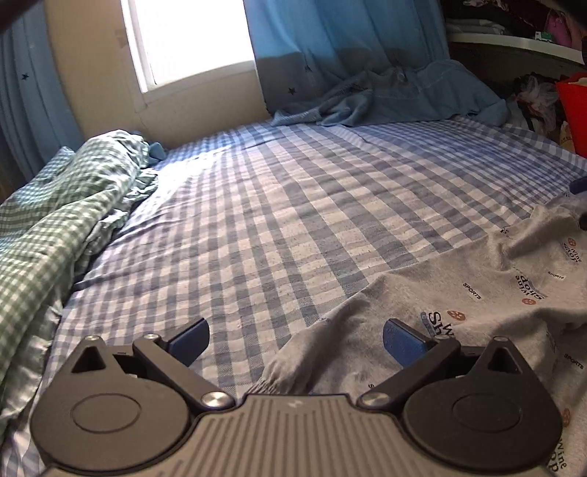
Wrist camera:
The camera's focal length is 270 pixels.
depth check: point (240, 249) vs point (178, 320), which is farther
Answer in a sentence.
Point (240, 249) is the farther one.

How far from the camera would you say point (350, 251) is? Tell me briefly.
12.6 inches, roughly.

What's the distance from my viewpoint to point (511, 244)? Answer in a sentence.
It's 10.4 inches away.

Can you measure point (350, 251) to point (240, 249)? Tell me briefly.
Just about 5.7 inches.

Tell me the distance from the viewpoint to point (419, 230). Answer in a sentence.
The camera is 12.9 inches from point (419, 230).

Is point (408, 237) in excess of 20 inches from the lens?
no

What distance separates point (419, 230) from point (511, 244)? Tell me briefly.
Just about 5.1 inches.

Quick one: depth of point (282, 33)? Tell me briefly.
Somewhere near 34.5 inches.

